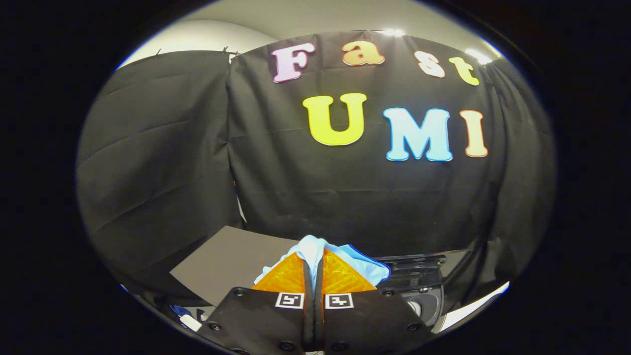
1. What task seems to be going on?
The gripper seems to be handling a piece of light blue cloth.
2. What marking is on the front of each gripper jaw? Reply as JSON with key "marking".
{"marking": "black and white square fiducial tag"}
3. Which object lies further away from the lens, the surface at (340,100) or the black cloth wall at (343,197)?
The black cloth wall at (343,197).
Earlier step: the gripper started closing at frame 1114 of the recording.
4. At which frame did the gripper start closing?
The gripper started closing at frame 1114.
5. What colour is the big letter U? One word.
Yellow
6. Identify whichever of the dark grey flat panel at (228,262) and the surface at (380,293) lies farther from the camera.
The dark grey flat panel at (228,262).
